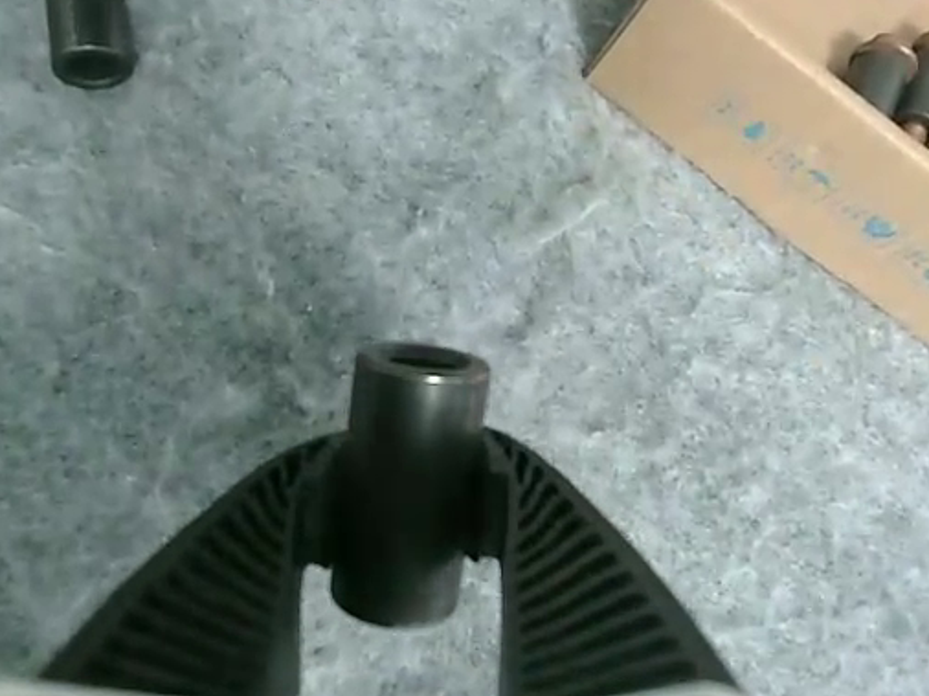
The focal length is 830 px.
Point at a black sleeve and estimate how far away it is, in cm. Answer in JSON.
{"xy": [415, 410], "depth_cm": 11.1}
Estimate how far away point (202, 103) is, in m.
0.206
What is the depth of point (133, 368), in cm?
17.8
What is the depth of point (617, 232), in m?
0.233
